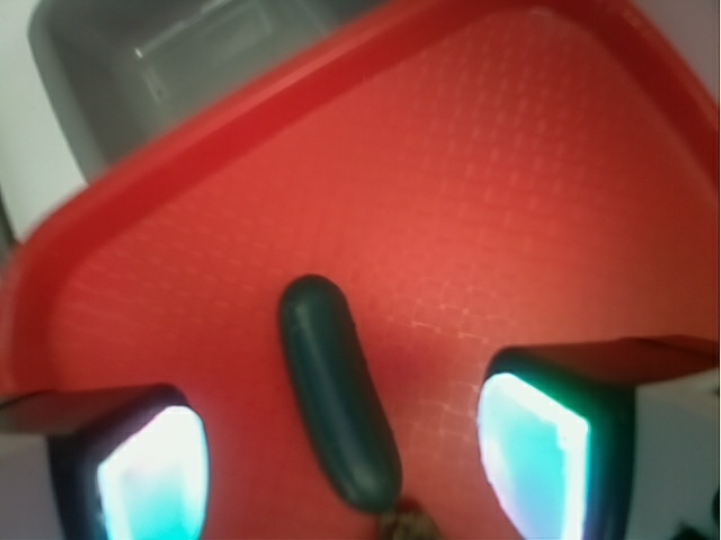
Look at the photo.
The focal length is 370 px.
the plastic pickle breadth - 2.3 cm
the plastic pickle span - 7.2 cm
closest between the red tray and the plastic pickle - the plastic pickle
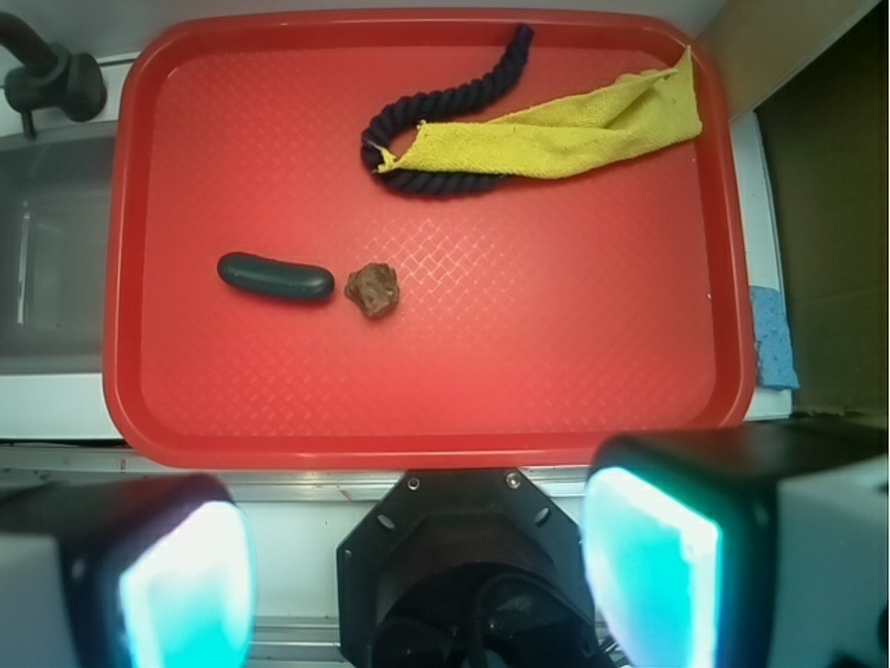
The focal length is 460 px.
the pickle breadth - 2.2 cm
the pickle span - 7.2 cm
